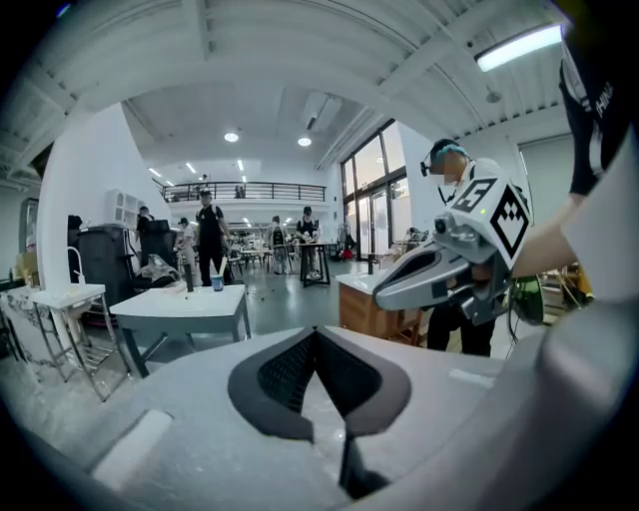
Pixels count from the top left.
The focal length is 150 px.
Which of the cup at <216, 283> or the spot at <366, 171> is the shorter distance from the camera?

The cup at <216, 283>.

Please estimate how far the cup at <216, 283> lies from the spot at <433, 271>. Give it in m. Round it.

Roughly 1.00 meters.

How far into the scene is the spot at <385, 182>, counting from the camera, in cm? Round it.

Roughly 395 centimeters.

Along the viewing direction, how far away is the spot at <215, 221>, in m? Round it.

Roughly 2.09 meters.

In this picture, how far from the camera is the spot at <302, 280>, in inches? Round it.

Roughly 115 inches.

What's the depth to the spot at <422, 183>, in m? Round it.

Roughly 2.67 meters.

